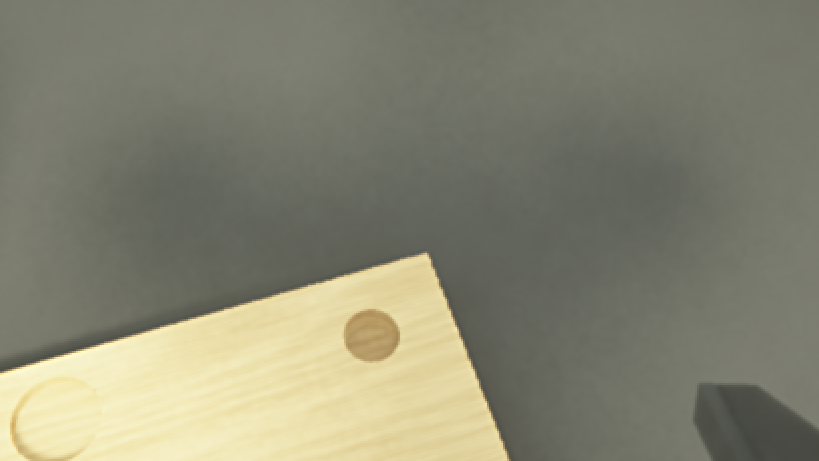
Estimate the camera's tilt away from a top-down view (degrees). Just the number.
29
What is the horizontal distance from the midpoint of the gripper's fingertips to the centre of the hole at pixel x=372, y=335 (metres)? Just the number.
0.076
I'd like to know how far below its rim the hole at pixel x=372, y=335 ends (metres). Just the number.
0.013
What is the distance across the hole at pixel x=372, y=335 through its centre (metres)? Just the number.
0.017
